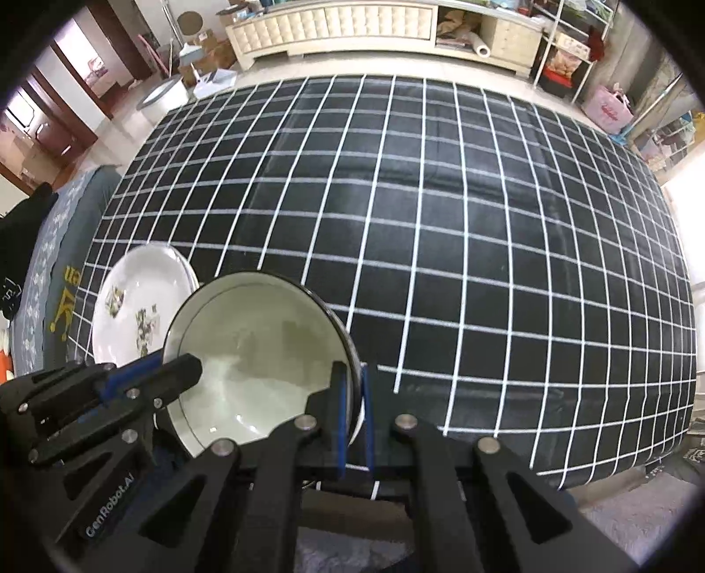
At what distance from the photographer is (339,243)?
0.263 m

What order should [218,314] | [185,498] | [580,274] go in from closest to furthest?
[185,498] → [218,314] → [580,274]

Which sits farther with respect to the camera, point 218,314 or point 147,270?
point 147,270

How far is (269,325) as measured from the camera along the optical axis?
0.142 meters

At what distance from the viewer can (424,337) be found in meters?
0.233

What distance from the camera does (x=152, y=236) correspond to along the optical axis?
0.972 ft

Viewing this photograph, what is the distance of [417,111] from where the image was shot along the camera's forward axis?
309 mm

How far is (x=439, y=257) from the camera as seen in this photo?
0.250 meters

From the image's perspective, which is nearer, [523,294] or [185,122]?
[523,294]

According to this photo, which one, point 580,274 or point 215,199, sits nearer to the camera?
point 580,274

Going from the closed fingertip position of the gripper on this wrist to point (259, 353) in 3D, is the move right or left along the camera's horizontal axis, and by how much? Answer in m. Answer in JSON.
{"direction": "left", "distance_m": 0.056}

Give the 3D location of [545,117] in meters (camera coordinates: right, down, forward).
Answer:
(0.334, -0.320, 0.299)

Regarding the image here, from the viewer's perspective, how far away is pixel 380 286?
248mm

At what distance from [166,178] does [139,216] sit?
76 millimetres

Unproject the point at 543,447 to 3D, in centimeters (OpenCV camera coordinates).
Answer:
(19.0, 14.9, 19.1)

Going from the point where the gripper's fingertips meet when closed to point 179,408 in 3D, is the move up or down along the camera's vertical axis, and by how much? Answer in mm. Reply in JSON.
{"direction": "down", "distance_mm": 22}

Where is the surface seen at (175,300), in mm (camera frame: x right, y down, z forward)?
(-188, 1, 237)

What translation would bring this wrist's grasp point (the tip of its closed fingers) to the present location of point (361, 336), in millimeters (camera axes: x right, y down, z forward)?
(5, -3, 109)

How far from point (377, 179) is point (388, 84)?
222 mm

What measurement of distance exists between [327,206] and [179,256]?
0.164 metres

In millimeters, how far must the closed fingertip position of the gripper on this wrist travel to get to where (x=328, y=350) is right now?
21

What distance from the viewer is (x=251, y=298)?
5.21 inches

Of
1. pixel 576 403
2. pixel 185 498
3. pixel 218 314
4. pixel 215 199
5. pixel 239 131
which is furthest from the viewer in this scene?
pixel 239 131

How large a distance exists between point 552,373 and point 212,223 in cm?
41.6

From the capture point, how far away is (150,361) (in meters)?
0.110

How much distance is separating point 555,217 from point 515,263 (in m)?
0.103

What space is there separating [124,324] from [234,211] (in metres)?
0.199
